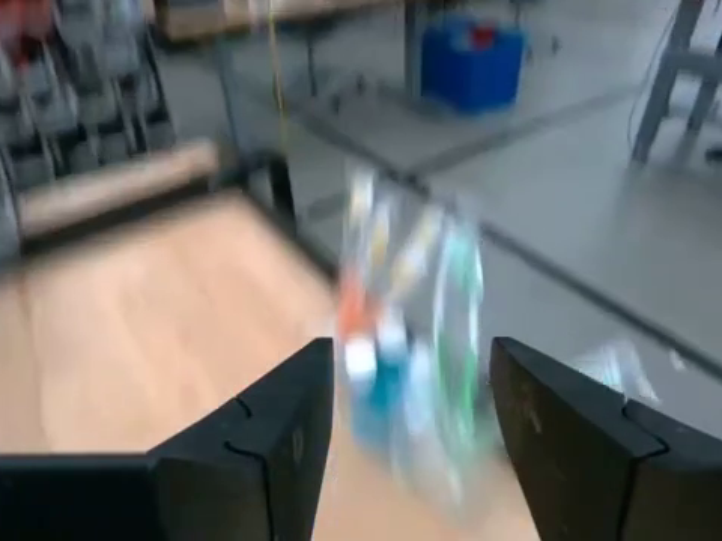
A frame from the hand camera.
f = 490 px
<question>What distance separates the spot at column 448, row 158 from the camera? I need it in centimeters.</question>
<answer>Close to 257.5 centimeters.</answer>
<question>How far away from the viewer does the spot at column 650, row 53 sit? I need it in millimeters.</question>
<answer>Around 3656 millimeters.</answer>
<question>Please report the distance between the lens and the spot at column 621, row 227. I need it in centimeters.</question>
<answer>About 202.7 centimeters.</answer>
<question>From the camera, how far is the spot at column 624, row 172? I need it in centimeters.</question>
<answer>Around 238.1 centimeters.</answer>
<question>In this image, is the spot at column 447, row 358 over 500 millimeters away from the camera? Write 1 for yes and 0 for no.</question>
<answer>0</answer>
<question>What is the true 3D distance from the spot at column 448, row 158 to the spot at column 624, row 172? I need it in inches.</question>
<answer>Straight line: 34.2 inches.</answer>
